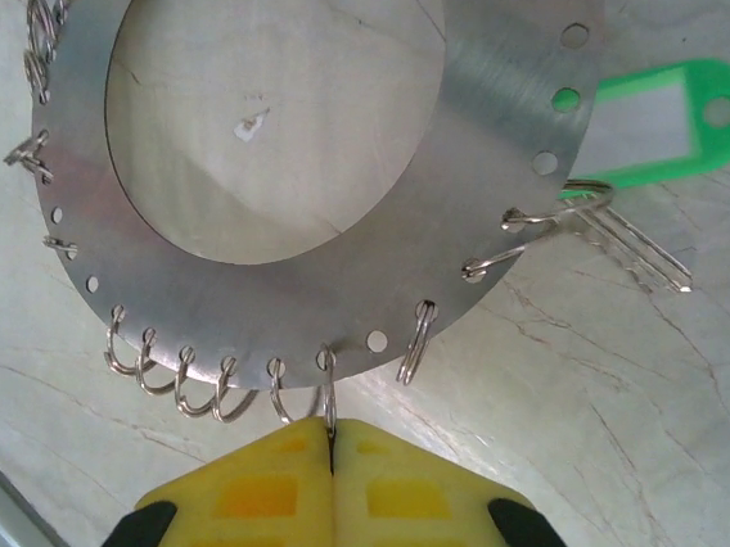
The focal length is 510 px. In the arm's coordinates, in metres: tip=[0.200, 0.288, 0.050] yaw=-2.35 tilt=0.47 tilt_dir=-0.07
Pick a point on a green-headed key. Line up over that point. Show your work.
Green-headed key: at (663, 121)
Going straight down, the gripper lands at: (378, 376)
Gap right in the picture ≈ 0.060 m
Gap up in the picture ≈ 0.060 m
Picture right, in the arm's axes = (cos(yaw), sin(yaw)) = (cos(-2.35), sin(-2.35)) = (-0.703, -0.711)
Picture up, in the arm's axes = (-sin(yaw), cos(yaw)) = (0.711, -0.703)
Move = gap right × picture right + gap up × picture up = 0.060 × (-0.703, -0.711) + 0.060 × (0.711, -0.703) = (0.000, -0.085) m
Goal = tip + move = (0.200, 0.288) + (0.000, -0.085) = (0.200, 0.203) m
Length of the move = √(0.000² + (-0.085)²) = 0.085 m
Lined up already (within 0.02 m)? 0.085 ≥ 0.02, so no
